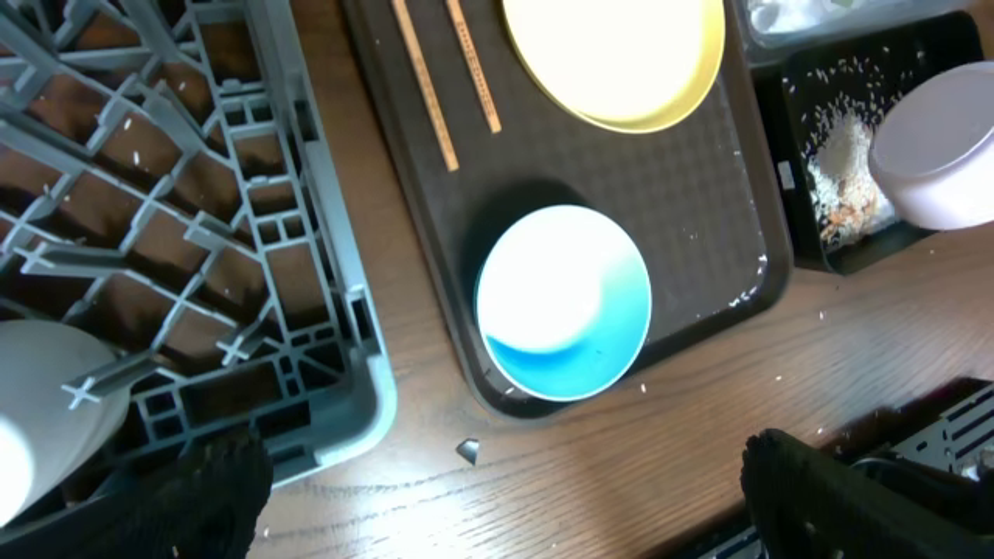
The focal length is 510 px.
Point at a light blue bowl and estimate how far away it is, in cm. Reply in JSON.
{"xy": [564, 294], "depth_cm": 35.8}
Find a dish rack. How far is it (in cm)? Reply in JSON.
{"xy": [171, 187], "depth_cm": 27.1}
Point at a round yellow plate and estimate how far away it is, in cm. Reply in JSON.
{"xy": [618, 55], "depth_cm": 37.8}
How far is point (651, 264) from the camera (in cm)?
38.9
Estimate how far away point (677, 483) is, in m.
0.403
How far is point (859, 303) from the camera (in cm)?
48.1
